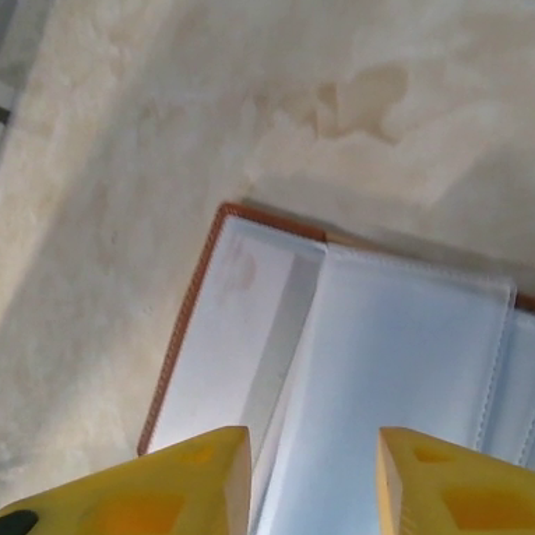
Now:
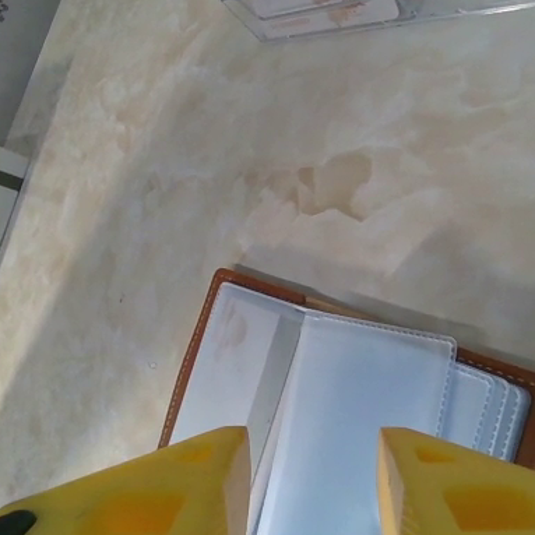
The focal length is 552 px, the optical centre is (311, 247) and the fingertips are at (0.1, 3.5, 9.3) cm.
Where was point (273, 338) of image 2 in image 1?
[286, 280]
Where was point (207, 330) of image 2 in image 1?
[208, 273]
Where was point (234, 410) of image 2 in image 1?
[239, 365]
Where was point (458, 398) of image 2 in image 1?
[518, 355]
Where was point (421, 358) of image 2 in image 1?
[469, 305]
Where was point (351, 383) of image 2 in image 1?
[382, 333]
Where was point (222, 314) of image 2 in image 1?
[227, 253]
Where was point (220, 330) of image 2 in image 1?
[224, 270]
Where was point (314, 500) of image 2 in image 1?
[333, 472]
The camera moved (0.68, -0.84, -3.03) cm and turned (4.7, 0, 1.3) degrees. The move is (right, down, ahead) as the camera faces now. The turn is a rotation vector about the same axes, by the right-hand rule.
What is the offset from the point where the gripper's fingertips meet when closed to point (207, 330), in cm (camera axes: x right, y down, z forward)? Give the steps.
Same point in image 1: (208, 273)
Lens distortion: small
With the camera's turn undone = (208, 273) rotated by (-4.7, 0, -1.3) degrees = (208, 321)
Parallax in y = 321 − 330 = -9 px, too small to triangulate
Estimated depth ≈ 22.9 cm
Right of the camera = (x − centre x) × depth ÷ focal length = (207 − 311) × 22.9 ÷ 552 = -4.3 cm
Down from the camera = (y − centre y) × depth ÷ focal length = (330 − 247) × 22.9 ÷ 552 = 3.4 cm
Offset = (right, down, depth) − fingertips = (-4.3, 3.4, 22.9) − (0.1, 3.5, 9.3) = (-4.4, -0.1, 13.6) cm
Between the fingers? no
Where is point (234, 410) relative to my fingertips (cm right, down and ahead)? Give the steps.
Same point in image 1: (239, 365)
Lens distortion: small
With the camera's turn undone = (239, 365) rotated by (-4.7, 0, -1.3) degrees = (241, 415)
Parallax in x = 241 − 234 = 7 px, too small to triangulate
Estimated depth ≈ 20.3 cm
Right of the camera = (x − centre x) × depth ÷ focal length = (234 − 311) × 20.3 ÷ 552 = -2.8 cm
Down from the camera = (y − centre y) × depth ÷ focal length = (410 − 247) × 20.3 ÷ 552 = 6.0 cm
Offset = (right, down, depth) − fingertips = (-2.8, 6.0, 20.3) − (0.1, 3.5, 9.3) = (-2.9, 2.5, 11.0) cm
Between the fingers? no
